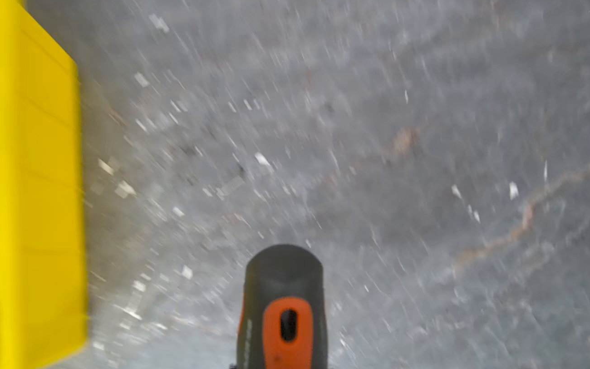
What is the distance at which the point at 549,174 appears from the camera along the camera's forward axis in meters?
0.260

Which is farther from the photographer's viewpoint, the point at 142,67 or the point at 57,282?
the point at 142,67

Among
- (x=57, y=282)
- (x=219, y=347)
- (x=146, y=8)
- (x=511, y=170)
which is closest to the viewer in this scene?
(x=57, y=282)

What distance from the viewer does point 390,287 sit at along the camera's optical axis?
0.767 feet

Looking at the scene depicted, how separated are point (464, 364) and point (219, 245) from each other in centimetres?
20.3

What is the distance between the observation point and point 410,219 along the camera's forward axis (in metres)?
0.247

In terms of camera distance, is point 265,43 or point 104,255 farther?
point 265,43

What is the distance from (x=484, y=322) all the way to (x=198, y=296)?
220mm

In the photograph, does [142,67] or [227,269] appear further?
[142,67]

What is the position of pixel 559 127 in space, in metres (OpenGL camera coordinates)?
(0.227, 0.045, -0.270)

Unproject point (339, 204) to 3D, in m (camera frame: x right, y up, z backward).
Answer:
(0.035, -0.016, -0.248)

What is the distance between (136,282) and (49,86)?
5.76 inches

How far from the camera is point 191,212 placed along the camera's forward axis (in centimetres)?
24.3

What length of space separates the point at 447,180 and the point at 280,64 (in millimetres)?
170

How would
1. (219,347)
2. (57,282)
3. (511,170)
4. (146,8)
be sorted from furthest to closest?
(146,8) > (511,170) > (219,347) > (57,282)

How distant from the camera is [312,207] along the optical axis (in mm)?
247

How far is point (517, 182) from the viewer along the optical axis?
0.844 feet

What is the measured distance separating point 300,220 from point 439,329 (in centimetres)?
13.1

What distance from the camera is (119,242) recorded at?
0.235 m

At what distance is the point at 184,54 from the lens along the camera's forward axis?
0.276 m

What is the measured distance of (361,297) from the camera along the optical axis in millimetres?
231

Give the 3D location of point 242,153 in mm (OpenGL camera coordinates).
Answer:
(-45, 23, -256)
